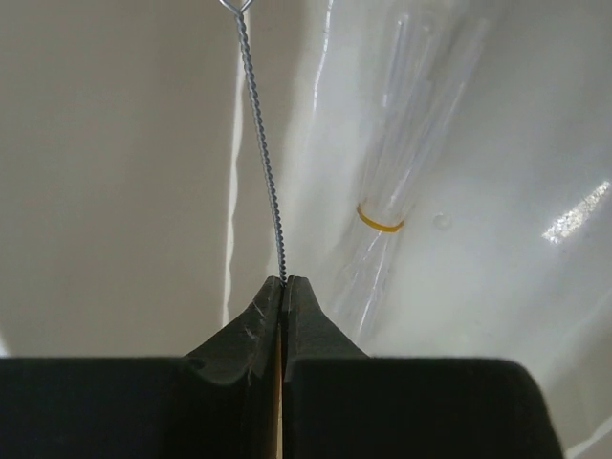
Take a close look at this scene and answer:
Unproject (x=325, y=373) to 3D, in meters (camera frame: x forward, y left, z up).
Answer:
(0.033, -0.002, -0.012)

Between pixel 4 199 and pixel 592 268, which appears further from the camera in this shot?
pixel 592 268

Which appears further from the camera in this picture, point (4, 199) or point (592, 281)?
point (592, 281)

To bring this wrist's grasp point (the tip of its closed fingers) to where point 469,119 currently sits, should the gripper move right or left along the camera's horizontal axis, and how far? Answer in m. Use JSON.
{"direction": "right", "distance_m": 0.072}

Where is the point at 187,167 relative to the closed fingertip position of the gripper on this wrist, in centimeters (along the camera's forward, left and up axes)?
(0.3, 3.7, 4.3)

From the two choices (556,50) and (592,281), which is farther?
(592,281)

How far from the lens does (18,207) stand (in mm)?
97

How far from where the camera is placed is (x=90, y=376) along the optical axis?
0.108 feet

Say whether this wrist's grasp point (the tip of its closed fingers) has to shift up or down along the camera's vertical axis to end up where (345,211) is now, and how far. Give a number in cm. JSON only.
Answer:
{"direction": "up", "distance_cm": 3.0}

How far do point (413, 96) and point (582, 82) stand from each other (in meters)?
0.060

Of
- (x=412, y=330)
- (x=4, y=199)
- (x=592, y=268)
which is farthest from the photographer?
(x=412, y=330)

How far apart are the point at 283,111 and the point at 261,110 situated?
0.014 meters

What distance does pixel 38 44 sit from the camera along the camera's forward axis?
87 millimetres

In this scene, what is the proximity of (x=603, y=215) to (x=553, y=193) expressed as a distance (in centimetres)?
2.1

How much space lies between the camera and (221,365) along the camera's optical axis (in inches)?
2.89

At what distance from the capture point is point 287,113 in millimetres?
190

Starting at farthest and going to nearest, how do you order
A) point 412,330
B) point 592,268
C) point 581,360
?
point 412,330 > point 581,360 > point 592,268

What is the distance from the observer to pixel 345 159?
0.651ft

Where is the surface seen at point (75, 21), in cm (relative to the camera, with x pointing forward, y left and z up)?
(9.3, 5.2, 4.7)

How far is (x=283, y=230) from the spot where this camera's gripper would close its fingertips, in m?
0.089

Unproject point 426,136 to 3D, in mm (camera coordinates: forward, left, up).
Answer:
(177, -51, 40)

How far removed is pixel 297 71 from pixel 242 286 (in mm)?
120

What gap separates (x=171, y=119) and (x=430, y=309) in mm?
162

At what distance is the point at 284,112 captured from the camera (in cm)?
18.8

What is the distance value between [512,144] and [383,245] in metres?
0.077

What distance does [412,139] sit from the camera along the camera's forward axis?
180 mm

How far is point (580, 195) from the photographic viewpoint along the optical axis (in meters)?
0.164
